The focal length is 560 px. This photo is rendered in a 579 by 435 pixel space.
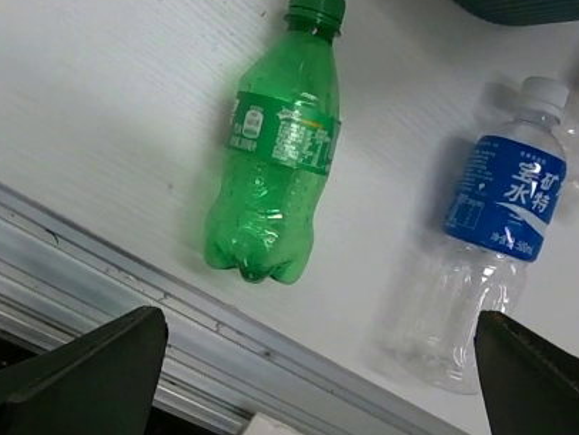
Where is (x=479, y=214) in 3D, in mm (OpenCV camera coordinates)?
(119, -2, 342)

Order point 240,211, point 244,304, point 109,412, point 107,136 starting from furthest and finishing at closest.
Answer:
point 244,304
point 107,136
point 240,211
point 109,412

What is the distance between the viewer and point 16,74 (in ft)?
1.025

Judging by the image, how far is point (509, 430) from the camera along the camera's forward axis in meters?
0.114

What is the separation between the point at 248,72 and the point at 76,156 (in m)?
0.108

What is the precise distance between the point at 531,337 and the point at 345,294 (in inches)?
10.49

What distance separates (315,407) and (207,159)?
0.189 meters

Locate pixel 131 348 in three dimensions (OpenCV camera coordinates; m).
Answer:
(-0.036, 0.030, 0.130)

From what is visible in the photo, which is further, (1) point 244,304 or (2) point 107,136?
(1) point 244,304

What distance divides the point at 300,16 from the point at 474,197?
15.0 cm

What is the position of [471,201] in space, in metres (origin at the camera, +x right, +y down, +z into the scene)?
(0.115, -0.010, 0.347)

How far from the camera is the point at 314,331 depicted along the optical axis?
0.379 meters

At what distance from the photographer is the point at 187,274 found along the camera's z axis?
13.84 inches

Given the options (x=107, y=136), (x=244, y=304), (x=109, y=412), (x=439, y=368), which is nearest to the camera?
(x=109, y=412)

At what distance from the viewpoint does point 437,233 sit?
38.9cm

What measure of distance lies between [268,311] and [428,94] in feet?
0.583

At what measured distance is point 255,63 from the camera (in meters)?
0.311

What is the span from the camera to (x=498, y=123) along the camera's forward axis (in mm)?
386

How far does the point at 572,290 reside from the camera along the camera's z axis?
0.428 m

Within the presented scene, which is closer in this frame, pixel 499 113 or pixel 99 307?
pixel 99 307

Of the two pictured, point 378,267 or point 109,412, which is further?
point 378,267

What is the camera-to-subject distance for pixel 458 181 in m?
0.386
